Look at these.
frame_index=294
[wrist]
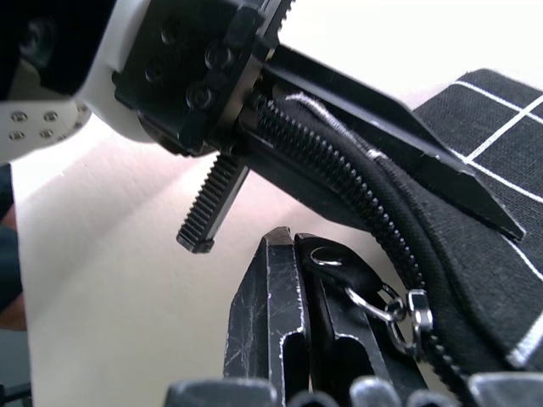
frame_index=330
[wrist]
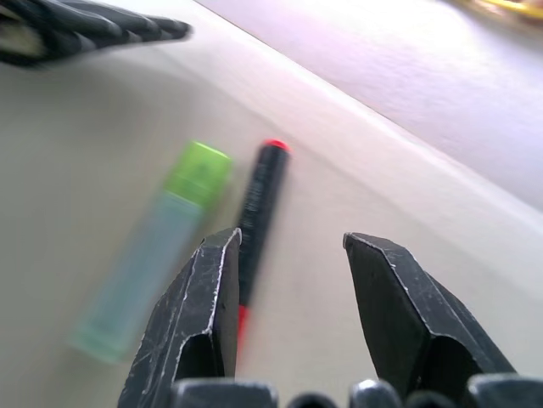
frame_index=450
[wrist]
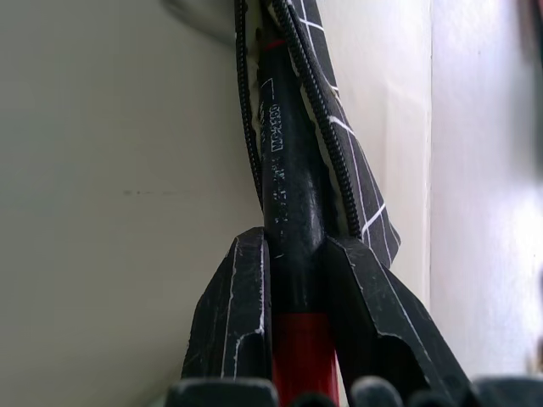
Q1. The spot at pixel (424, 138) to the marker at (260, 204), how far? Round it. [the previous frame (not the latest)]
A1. 13 cm.

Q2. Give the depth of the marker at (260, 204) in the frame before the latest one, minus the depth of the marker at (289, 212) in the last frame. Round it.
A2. 8 cm.

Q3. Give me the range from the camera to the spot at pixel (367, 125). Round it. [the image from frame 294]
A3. 8 cm.

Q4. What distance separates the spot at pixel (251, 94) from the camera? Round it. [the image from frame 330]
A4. 22 cm.

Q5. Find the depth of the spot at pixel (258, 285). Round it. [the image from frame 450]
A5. 7 cm.

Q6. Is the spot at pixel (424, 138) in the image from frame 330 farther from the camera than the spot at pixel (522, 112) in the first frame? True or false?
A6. True.

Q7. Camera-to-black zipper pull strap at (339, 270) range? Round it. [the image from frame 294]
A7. 7 cm.

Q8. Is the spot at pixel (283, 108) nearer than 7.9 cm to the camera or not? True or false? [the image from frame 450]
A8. False.

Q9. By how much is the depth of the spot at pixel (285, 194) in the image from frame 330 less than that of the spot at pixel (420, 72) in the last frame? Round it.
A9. 10 cm.

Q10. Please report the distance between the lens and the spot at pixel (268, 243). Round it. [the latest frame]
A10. 9 cm.

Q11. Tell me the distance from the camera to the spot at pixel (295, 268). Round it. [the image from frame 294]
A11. 7 cm.

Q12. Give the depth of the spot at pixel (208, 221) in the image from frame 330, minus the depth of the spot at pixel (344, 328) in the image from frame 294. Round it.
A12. 11 cm.

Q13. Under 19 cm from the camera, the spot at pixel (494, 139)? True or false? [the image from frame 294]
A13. True.

